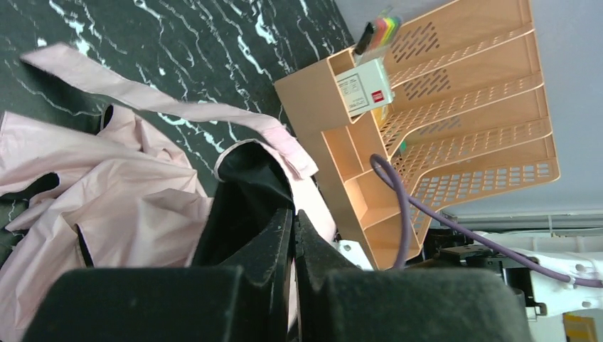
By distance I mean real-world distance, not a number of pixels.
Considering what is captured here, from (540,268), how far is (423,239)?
200mm

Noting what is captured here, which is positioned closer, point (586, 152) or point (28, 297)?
point (28, 297)

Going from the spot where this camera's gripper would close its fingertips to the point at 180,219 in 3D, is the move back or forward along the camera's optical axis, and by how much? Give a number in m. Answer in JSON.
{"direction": "forward", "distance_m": 0.078}

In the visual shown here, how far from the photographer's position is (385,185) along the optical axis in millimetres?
462

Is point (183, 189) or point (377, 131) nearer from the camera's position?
point (183, 189)

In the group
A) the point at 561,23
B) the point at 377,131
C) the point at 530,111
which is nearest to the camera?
the point at 377,131

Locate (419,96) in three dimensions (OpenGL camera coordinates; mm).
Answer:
(250, 157, -622)

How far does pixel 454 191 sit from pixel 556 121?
23.3 centimetres

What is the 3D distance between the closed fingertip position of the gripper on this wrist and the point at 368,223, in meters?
0.337

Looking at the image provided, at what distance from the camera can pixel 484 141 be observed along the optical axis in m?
0.546

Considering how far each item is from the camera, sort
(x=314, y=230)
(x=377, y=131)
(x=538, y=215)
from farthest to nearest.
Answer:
1. (x=538, y=215)
2. (x=377, y=131)
3. (x=314, y=230)

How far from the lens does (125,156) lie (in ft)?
0.756

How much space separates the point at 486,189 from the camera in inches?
21.91

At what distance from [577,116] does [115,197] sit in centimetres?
74.3

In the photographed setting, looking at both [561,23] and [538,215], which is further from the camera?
[538,215]

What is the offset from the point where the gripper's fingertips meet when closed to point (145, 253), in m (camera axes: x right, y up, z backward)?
(-0.100, -0.036, -0.058)

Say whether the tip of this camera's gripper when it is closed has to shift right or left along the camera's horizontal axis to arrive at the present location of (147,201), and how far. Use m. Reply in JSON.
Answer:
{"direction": "left", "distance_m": 0.107}

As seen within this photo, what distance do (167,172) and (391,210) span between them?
33.6cm

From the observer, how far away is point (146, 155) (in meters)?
0.247

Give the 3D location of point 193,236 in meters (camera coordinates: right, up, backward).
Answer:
(-0.076, -0.046, -0.228)

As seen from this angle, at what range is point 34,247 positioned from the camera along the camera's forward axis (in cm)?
17.1

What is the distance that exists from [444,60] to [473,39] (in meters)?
0.081

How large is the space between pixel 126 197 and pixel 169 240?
0.044 m

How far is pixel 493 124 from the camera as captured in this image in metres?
0.571

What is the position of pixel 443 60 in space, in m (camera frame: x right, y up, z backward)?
(0.251, 0.193, -0.518)

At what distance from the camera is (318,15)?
0.522 metres

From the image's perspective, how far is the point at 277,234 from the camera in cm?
10.5
